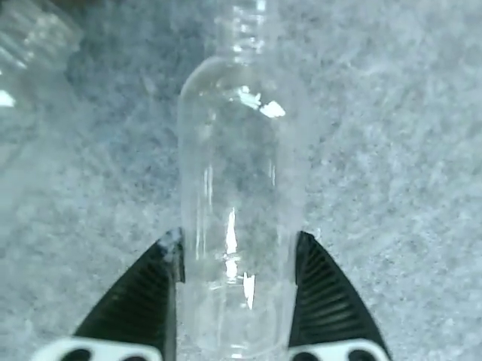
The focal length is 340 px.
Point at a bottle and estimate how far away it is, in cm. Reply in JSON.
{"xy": [243, 123], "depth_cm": 11.7}
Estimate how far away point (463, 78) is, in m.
0.125
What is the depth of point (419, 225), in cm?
14.3
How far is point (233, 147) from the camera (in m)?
0.119
